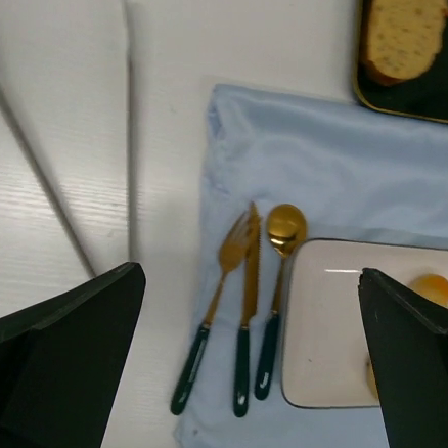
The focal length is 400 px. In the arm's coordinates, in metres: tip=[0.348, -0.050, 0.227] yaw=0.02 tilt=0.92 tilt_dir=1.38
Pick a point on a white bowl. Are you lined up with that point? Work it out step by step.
White bowl: at (324, 345)
Going straight down, the gripper lands at: (195, 249)
Error right in the image ≈ 0.120 m
Error up in the image ≈ -0.090 m
Image right, in the arm's axes = (cos(yaw), sin(yaw)) = (cos(0.02), sin(0.02)) = (1.000, 0.020)
Image up, in the arm's axes = (-sin(yaw), cos(yaw)) = (-0.020, 1.000)
Move = error right × image right + error up × image up = 0.120 × (1.000, 0.020) + (-0.090) × (-0.020, 1.000) = (0.122, -0.088) m
Target = tip + move = (0.348, -0.050) + (0.122, -0.088) = (0.470, -0.138) m
Distance to move = √(0.122² + (-0.088)²) = 0.150 m
Lined up (within 0.02 m)? 0.150 ≥ 0.02, so no
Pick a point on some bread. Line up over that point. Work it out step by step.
Bread: at (404, 23)
Going straight down, the gripper lands at: (195, 249)
Error right in the image ≈ 0.190 m
Error up in the image ≈ 0.214 m
Image right, in the arm's axes = (cos(yaw), sin(yaw)) = (cos(0.02), sin(0.02)) = (1.000, 0.020)
Image up, in the arm's axes = (-sin(yaw), cos(yaw)) = (-0.020, 1.000)
Move = error right × image right + error up × image up = 0.190 × (1.000, 0.020) + 0.214 × (-0.020, 1.000) = (0.186, 0.218) m
Target = tip + move = (0.348, -0.050) + (0.186, 0.218) = (0.534, 0.168) m
Distance to move = √(0.186² + 0.218²) = 0.287 m
Lined up before the move (within 0.02 m)? 0.287 ≥ 0.02, so no
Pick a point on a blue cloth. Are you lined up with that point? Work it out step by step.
Blue cloth: at (368, 174)
Going straight down, the gripper lands at: (195, 249)
Error right in the image ≈ 0.166 m
Error up in the image ≈ 0.073 m
Image right, in the arm's axes = (cos(yaw), sin(yaw)) = (cos(0.02), sin(0.02)) = (1.000, 0.020)
Image up, in the arm's axes = (-sin(yaw), cos(yaw)) = (-0.020, 1.000)
Move = error right × image right + error up × image up = 0.166 × (1.000, 0.020) + 0.073 × (-0.020, 1.000) = (0.165, 0.076) m
Target = tip + move = (0.348, -0.050) + (0.165, 0.076) = (0.513, 0.026) m
Distance to move = √(0.165² + 0.076²) = 0.182 m
Lined up (within 0.02 m)? 0.182 ≥ 0.02, so no
